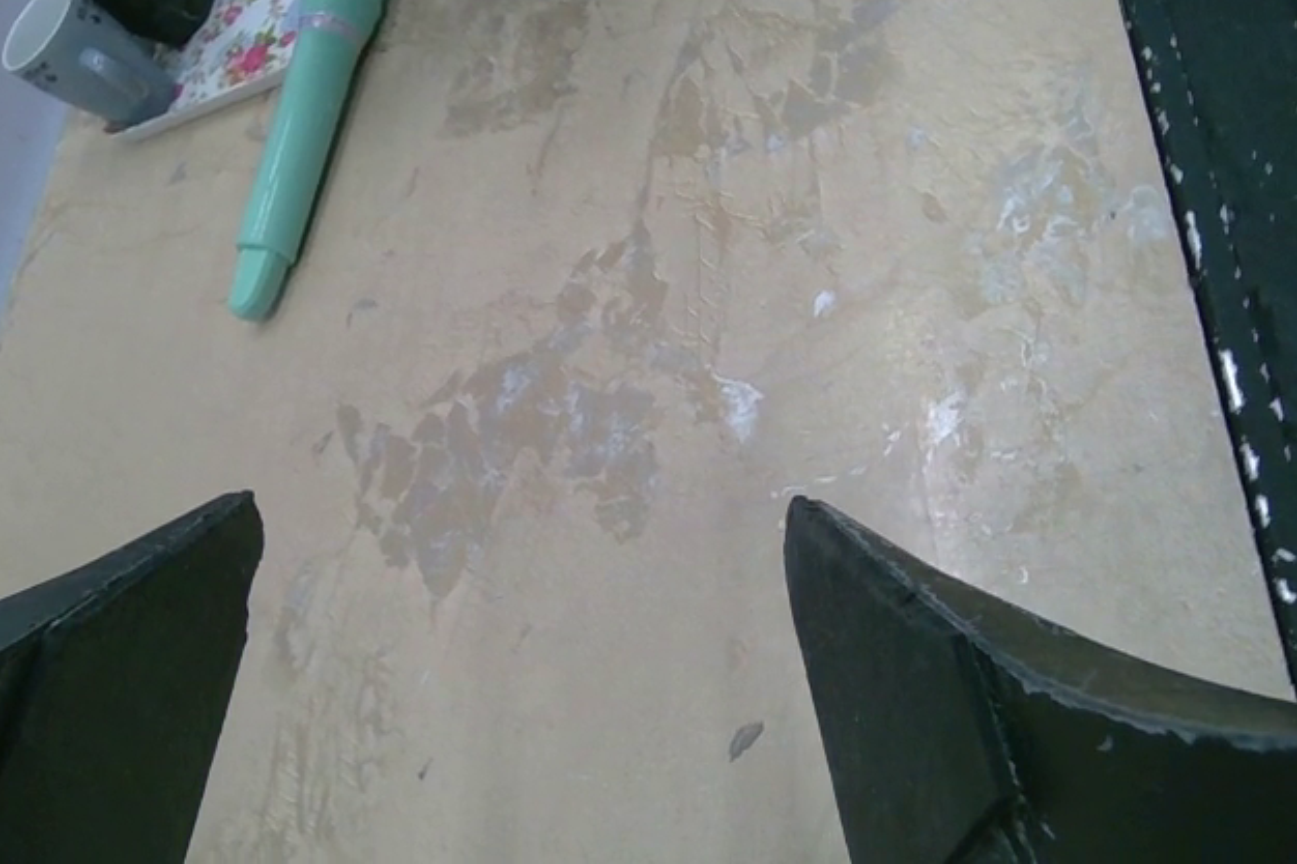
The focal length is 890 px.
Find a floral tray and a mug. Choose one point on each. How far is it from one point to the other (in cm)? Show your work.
Floral tray: pixel (228, 65), depth: about 59.7 cm
Mug: pixel (69, 54), depth: about 55.0 cm
Offset across the image: about 8.3 cm
Depth offset = 59.7 - 55.0 = 4.7 cm
Total distance = sqrt(offset across the image^2 + depth offset^2) = sqrt(8.3^2 + 4.7^2) = 9.5 cm
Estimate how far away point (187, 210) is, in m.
0.56
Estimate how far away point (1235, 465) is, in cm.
23.9
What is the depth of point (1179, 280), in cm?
26.2
